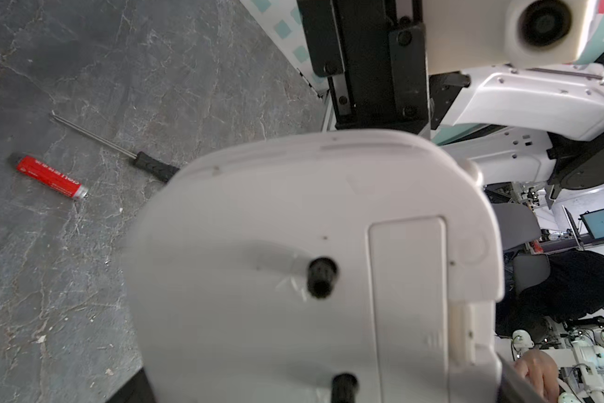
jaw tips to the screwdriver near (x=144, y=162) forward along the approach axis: 9.3 inches
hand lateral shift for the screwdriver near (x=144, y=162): 7.0 inches left
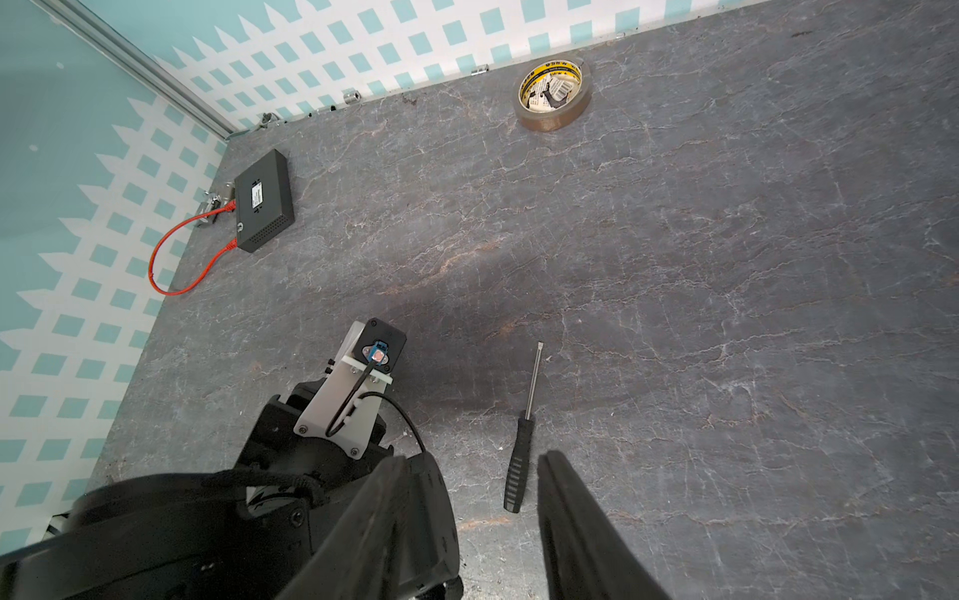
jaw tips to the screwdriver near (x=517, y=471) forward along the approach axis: 5.8 inches
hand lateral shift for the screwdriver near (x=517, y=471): 1.6 inches right
